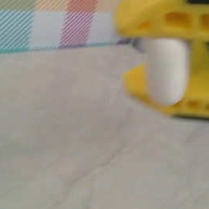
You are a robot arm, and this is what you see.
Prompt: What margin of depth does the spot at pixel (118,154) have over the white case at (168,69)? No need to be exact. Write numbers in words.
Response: Thirty-five centimetres.

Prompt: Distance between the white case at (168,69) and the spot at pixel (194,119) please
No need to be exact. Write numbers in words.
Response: Six centimetres.

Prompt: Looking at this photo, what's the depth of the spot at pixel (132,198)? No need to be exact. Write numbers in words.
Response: Forty-two centimetres.

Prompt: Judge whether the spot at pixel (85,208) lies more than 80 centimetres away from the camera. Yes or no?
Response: No.

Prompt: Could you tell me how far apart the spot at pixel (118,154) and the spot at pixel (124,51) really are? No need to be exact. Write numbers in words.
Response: Forty-two centimetres.

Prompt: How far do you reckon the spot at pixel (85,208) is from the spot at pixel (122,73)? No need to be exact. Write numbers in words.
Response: Forty centimetres.

